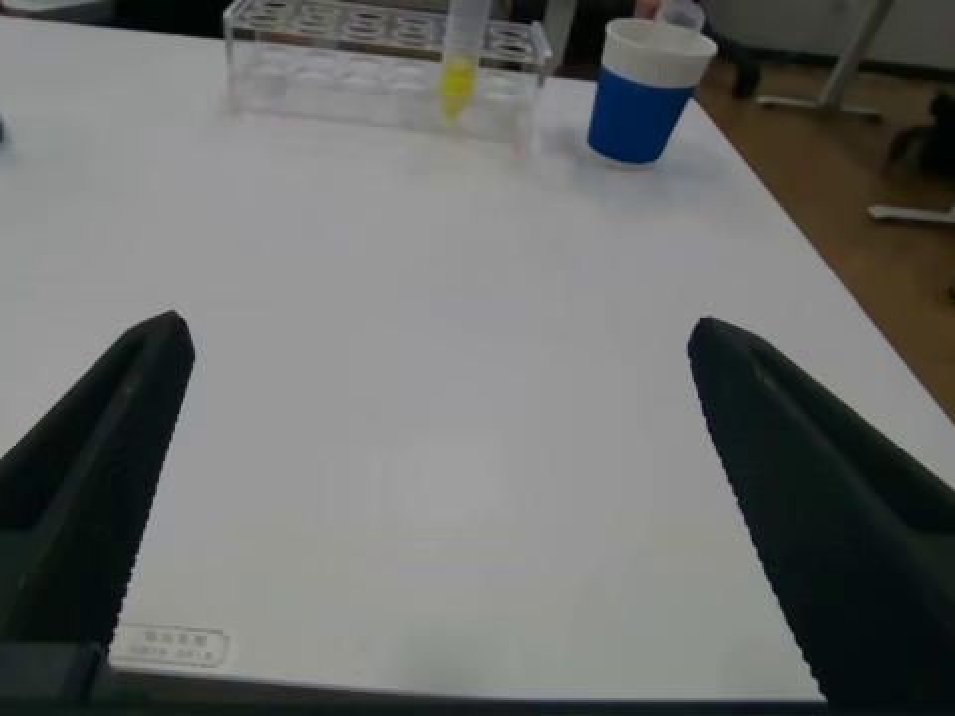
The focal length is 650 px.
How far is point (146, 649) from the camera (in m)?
0.21
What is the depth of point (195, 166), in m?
0.44
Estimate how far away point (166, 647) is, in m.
0.21
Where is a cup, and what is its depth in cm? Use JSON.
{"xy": [657, 56], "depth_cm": 43.0}
